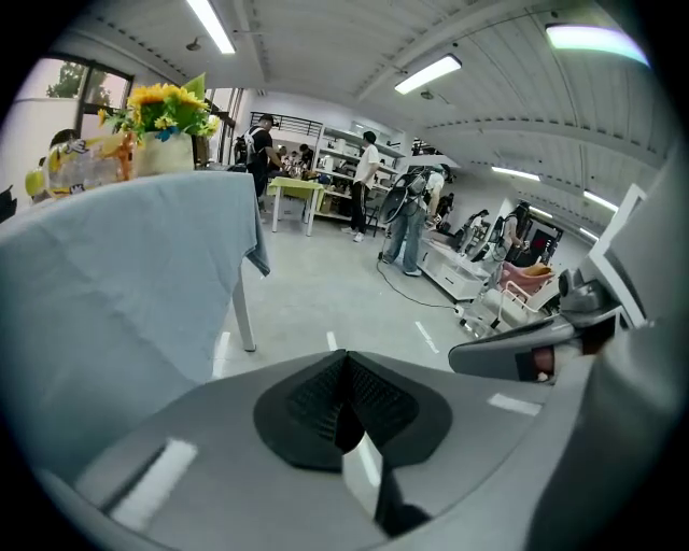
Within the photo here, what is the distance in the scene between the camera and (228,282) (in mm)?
288

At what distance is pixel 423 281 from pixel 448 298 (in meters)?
0.37

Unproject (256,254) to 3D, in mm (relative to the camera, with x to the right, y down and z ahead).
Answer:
(-290, -57, 512)

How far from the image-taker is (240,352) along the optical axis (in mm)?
692

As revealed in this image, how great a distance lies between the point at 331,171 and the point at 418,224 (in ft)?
6.82

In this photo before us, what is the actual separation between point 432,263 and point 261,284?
1.97m

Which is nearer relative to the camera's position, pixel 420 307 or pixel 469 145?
pixel 420 307

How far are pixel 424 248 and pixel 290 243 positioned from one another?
5.860 feet

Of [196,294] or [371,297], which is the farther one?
[371,297]

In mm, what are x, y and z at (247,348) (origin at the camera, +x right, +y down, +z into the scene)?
(-475, 385, 700)

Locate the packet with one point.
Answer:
(75, 167)

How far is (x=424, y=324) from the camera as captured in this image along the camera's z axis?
121.8cm

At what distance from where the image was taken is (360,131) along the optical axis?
4554mm

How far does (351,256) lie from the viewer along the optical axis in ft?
6.76

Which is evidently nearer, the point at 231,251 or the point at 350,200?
the point at 231,251

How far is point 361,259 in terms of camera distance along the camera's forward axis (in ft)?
6.68

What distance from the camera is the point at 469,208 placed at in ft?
14.21

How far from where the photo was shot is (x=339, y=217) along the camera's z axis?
11.046 ft
